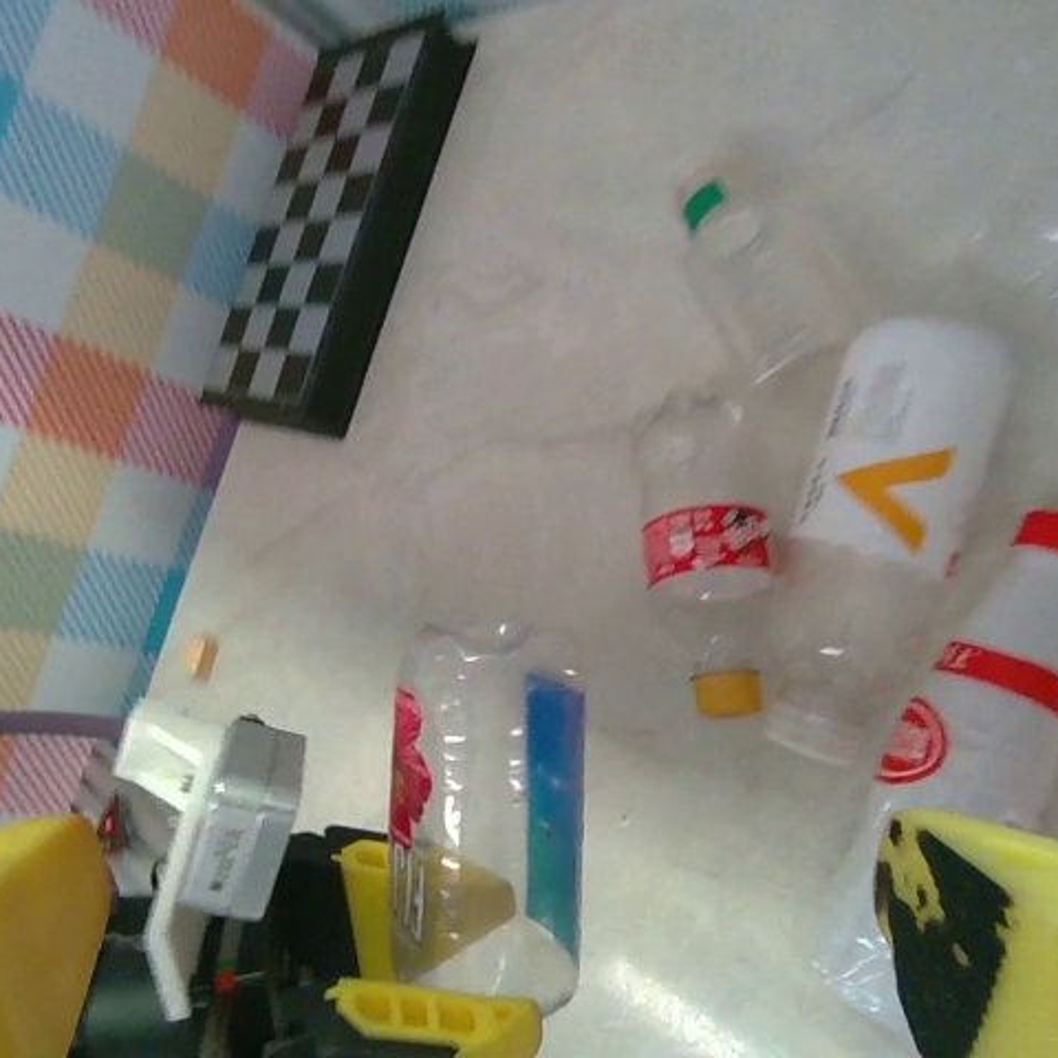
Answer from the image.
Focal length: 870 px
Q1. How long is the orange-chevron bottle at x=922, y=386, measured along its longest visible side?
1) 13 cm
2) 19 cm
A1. 2

